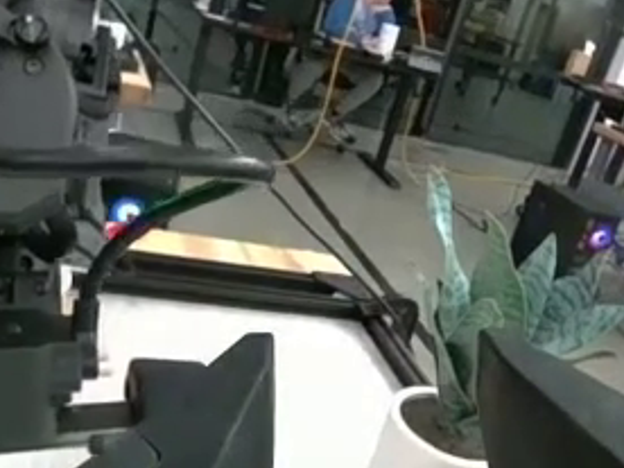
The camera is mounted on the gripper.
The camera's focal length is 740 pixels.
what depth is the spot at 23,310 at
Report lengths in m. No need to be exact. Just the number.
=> 0.3
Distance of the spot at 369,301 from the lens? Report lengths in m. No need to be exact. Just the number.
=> 0.8
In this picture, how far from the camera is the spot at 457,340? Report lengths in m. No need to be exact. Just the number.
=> 0.5
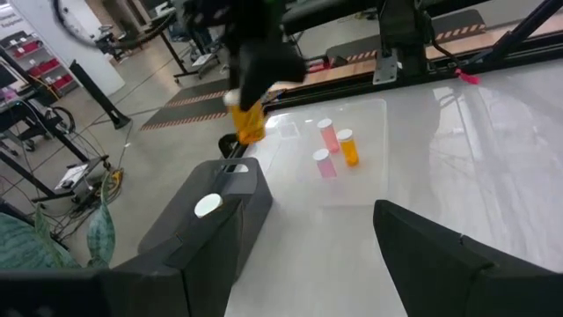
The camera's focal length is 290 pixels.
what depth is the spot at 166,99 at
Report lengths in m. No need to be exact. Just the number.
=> 4.1
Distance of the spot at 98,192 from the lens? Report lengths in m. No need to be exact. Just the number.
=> 2.7
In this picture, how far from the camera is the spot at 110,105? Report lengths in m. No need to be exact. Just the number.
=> 3.8
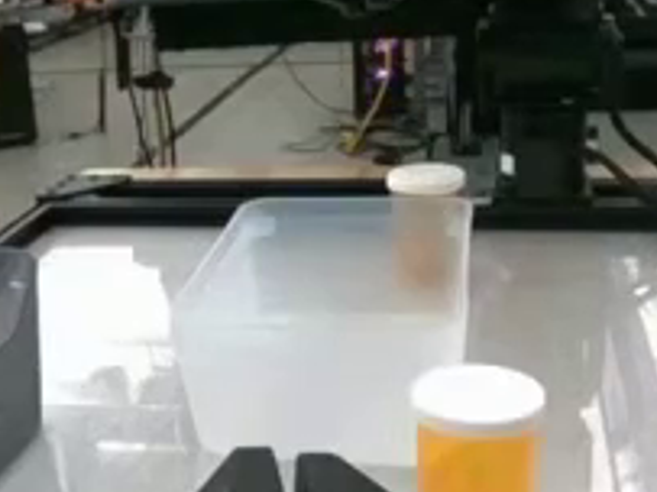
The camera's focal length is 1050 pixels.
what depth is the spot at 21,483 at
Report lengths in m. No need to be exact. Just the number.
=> 0.4
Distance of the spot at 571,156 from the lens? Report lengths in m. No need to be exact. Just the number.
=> 0.6
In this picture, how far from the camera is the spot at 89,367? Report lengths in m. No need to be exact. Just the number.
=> 0.4
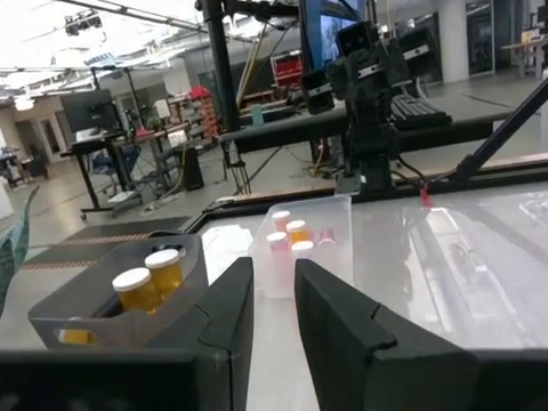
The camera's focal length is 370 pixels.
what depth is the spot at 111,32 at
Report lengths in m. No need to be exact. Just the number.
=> 4.1
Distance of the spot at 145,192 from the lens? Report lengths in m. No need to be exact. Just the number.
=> 3.7
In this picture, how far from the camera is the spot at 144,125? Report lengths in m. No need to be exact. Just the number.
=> 4.0
